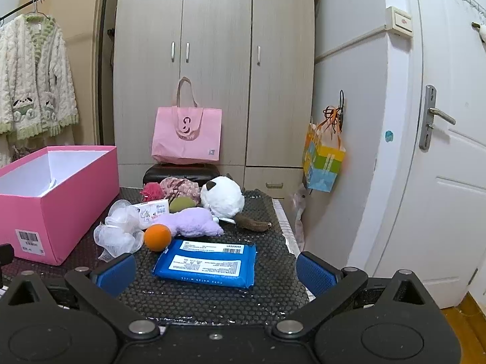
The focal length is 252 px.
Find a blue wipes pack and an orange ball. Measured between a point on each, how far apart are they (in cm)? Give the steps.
Blue wipes pack: at (207, 264), depth ≈ 32.3 cm
Orange ball: at (158, 238), depth ≈ 34.7 cm
Difference in the image plane ≈ 7.6 cm
Depth difference = 34.7 - 32.3 = 2.4 cm
Straight-line distance = √(difference in the image plane² + depth difference²) = √(7.6² + 2.4²) = 8.0 cm
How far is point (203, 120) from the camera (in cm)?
112.8
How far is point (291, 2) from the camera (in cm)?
96.6
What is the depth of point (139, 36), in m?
1.023
